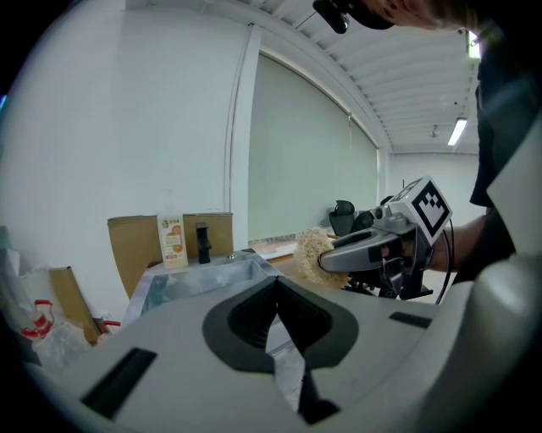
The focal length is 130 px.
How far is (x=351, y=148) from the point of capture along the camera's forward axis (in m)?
1.804

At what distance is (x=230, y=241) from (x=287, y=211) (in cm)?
63.8

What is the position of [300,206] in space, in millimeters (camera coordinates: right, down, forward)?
(267, -75, 1234)

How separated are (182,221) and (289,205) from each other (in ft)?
2.908

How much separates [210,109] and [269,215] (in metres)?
0.831

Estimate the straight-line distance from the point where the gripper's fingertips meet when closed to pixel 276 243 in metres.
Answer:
1.238

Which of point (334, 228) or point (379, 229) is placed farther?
point (334, 228)

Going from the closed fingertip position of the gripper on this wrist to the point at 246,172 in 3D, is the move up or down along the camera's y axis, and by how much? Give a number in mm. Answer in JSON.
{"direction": "up", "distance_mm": 285}

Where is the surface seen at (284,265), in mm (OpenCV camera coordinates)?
(72, 333, 787)

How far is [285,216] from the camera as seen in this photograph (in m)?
1.146

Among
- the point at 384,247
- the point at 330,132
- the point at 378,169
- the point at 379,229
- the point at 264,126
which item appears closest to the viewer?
the point at 384,247

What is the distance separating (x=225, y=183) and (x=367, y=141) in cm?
323.0

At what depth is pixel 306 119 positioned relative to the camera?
1.171 m

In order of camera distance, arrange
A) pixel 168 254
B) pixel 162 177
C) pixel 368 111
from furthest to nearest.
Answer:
1. pixel 368 111
2. pixel 162 177
3. pixel 168 254

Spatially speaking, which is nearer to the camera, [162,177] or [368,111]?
[162,177]

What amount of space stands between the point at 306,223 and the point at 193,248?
1059 millimetres

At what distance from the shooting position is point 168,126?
0.440 meters

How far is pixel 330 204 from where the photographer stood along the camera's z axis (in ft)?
5.032

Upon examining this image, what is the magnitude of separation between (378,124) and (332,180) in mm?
2355

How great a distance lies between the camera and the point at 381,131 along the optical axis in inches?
87.50

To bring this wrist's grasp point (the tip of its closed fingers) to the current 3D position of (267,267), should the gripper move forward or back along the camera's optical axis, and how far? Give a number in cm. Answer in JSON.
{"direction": "forward", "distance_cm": 39.0}

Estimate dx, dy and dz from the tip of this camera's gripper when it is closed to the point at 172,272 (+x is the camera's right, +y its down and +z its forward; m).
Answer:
(-0.388, 0.168, 0.275)

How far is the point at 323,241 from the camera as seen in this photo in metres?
0.164

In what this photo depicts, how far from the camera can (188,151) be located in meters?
0.517

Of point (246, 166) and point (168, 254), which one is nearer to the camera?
point (168, 254)

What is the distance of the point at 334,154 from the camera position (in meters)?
1.512

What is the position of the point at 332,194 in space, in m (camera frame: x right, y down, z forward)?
(0.759, -0.261, 1.538)
